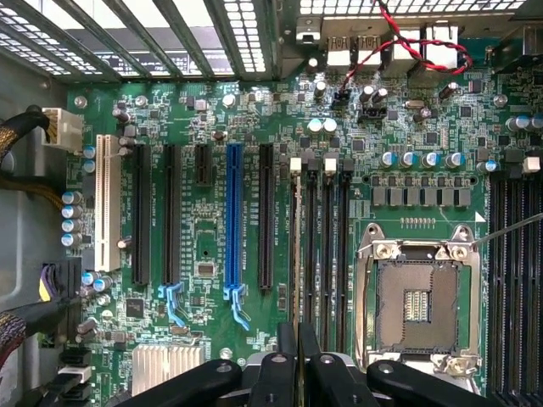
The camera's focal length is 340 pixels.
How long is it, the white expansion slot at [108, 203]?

8.5 cm

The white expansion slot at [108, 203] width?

1.4 cm

